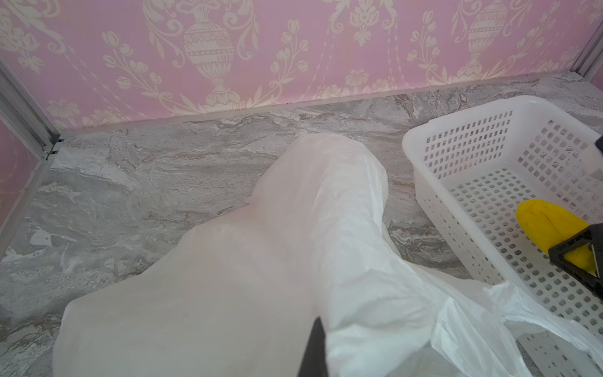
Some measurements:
Operator: If you measured from the camera, would the point at (24, 239) or the point at (279, 88) be closer?
Robot: the point at (24, 239)
Operator: Could you estimate how far the point at (143, 68) is from the camera? In centimeters, please.
Robot: 53.2 centimetres
Operator: Can you measure the point at (494, 271) to the point at (97, 263)? In centimeters, please.
Robot: 46.5 centimetres
Operator: Need depth of the point at (84, 10) from the camera. In centimeters, please.
Robot: 45.6 centimetres
